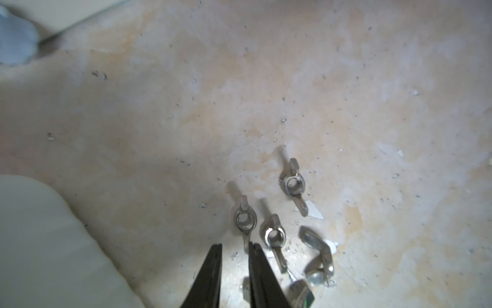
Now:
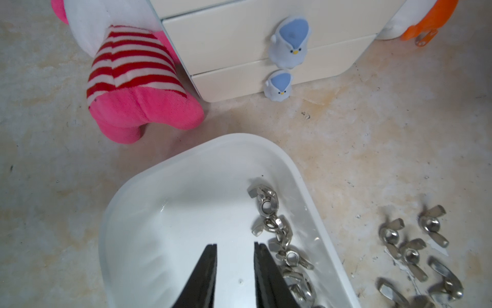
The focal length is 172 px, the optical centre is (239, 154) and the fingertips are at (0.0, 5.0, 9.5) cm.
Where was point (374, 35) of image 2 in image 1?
out of view
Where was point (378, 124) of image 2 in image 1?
[208, 59]
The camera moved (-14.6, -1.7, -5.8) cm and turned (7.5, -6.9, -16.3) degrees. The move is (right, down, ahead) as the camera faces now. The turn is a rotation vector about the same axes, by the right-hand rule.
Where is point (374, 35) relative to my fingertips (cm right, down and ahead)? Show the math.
In image 1: out of view, so can't triangulate
Estimated depth ≈ 15.1 cm
Right of the camera ≈ 11.9 cm
Down from the camera ≈ -9.8 cm
Offset = (right, down, depth) - fingertips = (11.9, -9.8, 15.1) - (0.0, 5.0, 9.5) = (11.9, -14.8, 5.6) cm
Between the fingers? no
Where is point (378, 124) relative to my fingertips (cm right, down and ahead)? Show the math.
In image 1: (208, 59)
Lens distortion: small
Without the rotation = (208, 59) rotated by (-7.5, 6.9, 16.3) degrees = (253, 85)
Disparity in x = 253 - 378 = -125 px
Pixels from centre = 253 - 239 = 14 px
Depth = (focal length · move right - pixels from centre · move ahead) / disparity = (172 · (-14.6) - 14 · (-5.8)) / (-125) = (-2511.2 - (-81.2)) / (-125) = -2430 / (-125) = 19.4 cm
Right of the camera ≈ 15.7 cm
Down from the camera ≈ -3.2 cm
Offset = (right, down, depth) - fingertips = (15.7, -3.2, 19.4) - (0.0, 5.0, 9.5) = (15.7, -8.2, 9.9) cm
Between the fingers? no
